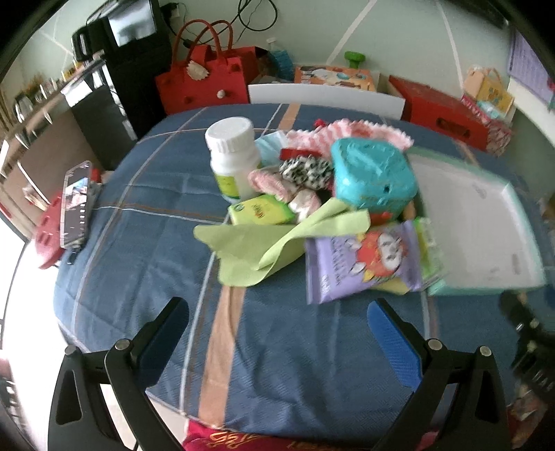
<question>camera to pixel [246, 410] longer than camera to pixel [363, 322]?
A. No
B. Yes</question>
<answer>A</answer>
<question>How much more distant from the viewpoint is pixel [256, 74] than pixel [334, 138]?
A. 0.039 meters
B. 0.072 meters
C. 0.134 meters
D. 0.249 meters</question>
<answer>D</answer>
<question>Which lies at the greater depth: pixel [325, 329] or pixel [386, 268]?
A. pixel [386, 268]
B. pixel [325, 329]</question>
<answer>B</answer>
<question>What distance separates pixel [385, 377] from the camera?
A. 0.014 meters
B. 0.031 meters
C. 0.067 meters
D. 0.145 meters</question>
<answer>D</answer>
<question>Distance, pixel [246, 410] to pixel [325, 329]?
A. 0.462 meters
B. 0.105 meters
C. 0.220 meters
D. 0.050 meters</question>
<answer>B</answer>
